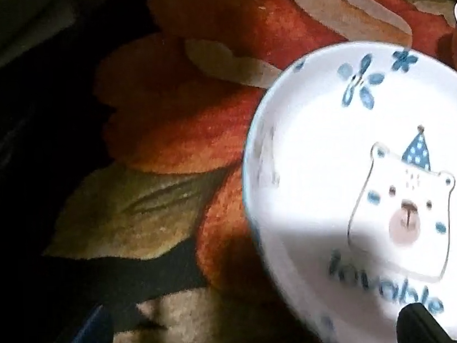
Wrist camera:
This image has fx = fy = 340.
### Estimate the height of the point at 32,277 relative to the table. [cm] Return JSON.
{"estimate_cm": 0.0}

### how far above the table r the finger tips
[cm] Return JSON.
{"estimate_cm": 3.5}

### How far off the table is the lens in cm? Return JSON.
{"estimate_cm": 16.9}

